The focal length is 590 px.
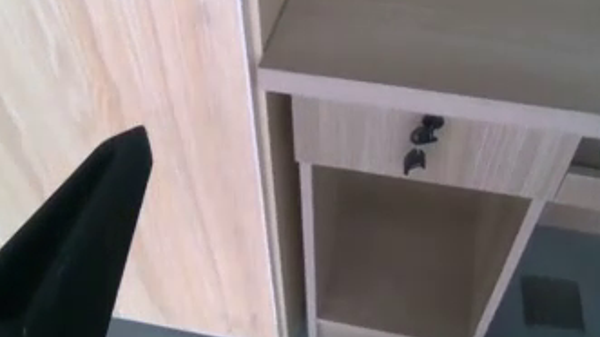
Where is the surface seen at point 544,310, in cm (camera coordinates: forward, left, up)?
(111.9, -47.0, -27.5)

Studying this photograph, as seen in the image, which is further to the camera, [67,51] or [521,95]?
[67,51]

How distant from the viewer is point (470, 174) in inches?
25.10

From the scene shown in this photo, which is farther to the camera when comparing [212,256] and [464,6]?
[212,256]

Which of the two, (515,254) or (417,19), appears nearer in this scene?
(417,19)

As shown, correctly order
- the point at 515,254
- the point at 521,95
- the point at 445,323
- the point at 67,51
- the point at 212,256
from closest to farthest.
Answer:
the point at 521,95
the point at 67,51
the point at 515,254
the point at 212,256
the point at 445,323

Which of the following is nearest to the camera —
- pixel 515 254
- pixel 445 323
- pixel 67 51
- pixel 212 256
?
pixel 67 51

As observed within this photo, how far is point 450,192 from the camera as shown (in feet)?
3.813

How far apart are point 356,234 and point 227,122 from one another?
0.539 metres

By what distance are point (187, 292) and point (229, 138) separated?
0.381 metres

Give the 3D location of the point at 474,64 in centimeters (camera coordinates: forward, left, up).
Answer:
(57.9, -17.2, 10.2)

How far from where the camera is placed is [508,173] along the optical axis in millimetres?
624

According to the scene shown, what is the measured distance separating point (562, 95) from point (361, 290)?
590mm

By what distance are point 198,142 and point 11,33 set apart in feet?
0.713

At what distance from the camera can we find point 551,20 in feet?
2.037

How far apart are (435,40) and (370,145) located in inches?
5.06

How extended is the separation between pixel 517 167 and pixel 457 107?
11.6cm

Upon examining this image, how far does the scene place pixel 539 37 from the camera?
604 mm

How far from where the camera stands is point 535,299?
113.2 centimetres

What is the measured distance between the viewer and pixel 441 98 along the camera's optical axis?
1.817 ft

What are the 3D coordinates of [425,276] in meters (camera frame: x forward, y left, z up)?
(1.059, -0.226, -0.196)

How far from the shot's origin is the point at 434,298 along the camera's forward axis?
3.395 ft

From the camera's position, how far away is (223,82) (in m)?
0.598
